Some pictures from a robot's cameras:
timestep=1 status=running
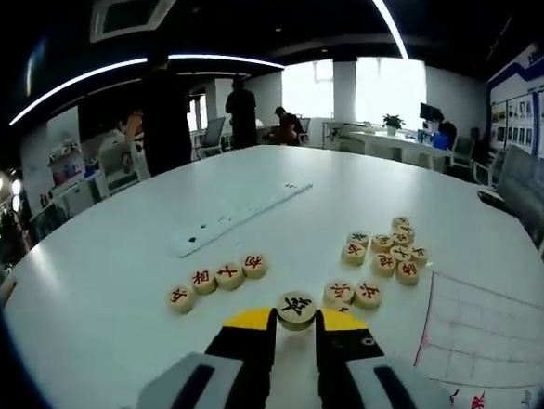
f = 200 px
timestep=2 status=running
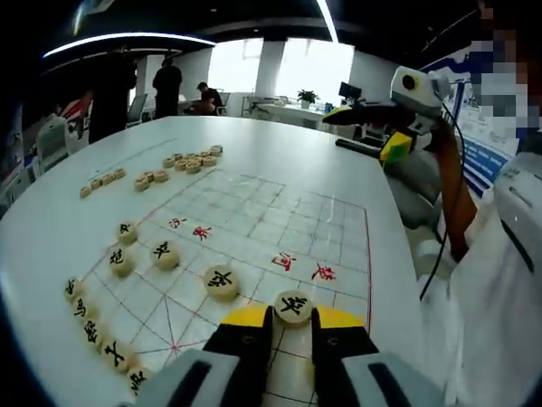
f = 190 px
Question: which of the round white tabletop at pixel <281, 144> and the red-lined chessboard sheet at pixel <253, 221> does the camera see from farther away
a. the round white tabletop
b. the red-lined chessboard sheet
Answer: a

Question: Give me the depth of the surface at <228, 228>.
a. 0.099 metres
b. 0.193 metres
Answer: b

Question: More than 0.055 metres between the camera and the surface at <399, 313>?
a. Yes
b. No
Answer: a

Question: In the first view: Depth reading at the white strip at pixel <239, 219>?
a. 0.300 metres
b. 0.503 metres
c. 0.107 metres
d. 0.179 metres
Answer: a

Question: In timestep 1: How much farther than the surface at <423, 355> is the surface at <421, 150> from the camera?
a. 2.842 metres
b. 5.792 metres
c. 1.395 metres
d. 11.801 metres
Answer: c

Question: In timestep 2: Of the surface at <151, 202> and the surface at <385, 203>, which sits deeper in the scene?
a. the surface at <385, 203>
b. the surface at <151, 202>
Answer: a

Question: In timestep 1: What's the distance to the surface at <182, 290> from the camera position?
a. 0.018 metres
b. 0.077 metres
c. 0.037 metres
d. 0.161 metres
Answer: d

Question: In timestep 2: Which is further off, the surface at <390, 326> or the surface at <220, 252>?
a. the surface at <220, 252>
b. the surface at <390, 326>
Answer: a

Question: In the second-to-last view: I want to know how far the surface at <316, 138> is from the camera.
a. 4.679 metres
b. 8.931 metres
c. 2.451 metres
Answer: a

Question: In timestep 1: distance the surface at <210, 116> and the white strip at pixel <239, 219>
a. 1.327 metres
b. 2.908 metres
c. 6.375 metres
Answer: c

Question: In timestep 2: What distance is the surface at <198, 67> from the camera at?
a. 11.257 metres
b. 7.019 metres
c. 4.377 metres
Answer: c

